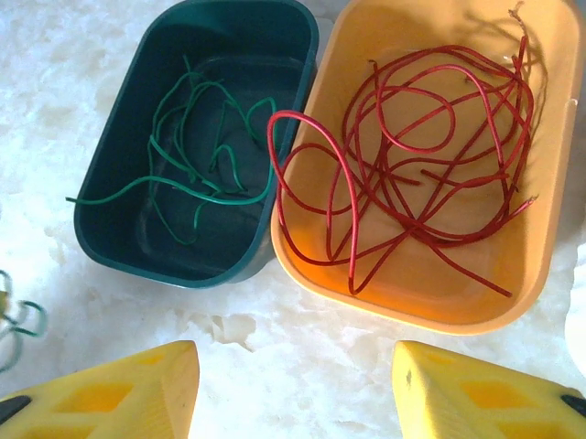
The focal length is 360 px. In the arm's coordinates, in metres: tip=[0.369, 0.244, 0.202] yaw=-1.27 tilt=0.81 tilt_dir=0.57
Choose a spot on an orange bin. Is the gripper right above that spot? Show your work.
Orange bin: at (403, 315)
Where the gripper would land: (361, 347)
Gap right in the image ≈ 0.031 m
Gap up in the image ≈ 0.019 m
Image right, in the arm's axes = (cos(yaw), sin(yaw)) = (cos(-1.27), sin(-1.27)) = (0.296, -0.955)
Image up, in the arm's axes = (-sin(yaw), cos(yaw)) = (0.955, 0.296)
Move = gap right × image right + gap up × image up = 0.031 × (0.296, -0.955) + 0.019 × (0.955, 0.296) = (0.027, -0.024) m
Goal = tip + move = (0.369, 0.244) + (0.027, -0.024) = (0.396, 0.220) m
Length of the move = √(0.027² + (-0.024)²) = 0.036 m
Lined up (within 0.02 m)? 0.036 ≥ 0.02, so no
